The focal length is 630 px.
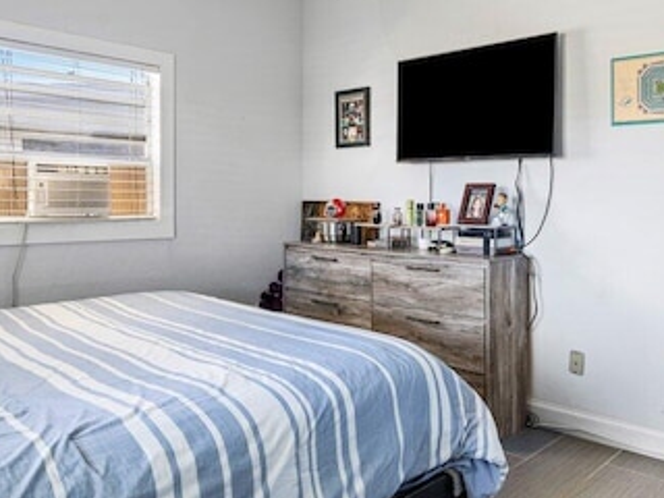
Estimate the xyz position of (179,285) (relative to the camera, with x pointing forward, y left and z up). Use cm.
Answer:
(428, 95, -22)

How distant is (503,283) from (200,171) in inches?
86.0

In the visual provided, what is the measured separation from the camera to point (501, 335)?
3115 millimetres

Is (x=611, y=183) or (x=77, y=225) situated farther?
(x=77, y=225)

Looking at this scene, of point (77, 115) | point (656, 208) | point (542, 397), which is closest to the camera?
point (656, 208)

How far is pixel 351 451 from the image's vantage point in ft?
6.04

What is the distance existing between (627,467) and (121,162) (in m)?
3.28

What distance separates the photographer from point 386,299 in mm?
3515

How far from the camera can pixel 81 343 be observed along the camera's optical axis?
2457mm

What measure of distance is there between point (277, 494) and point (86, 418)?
1.63 ft

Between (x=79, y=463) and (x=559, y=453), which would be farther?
(x=559, y=453)

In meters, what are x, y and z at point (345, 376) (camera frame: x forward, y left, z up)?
(1.91, -0.05, -0.37)

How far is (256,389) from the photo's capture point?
1.79 m

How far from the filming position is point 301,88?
15.3 feet

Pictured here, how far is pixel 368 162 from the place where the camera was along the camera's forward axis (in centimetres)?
418

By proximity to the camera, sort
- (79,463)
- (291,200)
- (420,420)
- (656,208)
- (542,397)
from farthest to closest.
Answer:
(291,200) > (542,397) > (656,208) > (420,420) > (79,463)

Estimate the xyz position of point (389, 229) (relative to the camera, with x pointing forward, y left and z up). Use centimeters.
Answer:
(394, -37, 13)

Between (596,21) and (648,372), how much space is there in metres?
1.73

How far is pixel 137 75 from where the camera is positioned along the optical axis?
4.05 m

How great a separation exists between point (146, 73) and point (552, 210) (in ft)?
8.64

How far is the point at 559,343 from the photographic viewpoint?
3182 mm

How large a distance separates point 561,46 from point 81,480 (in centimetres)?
278

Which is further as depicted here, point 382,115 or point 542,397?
point 382,115
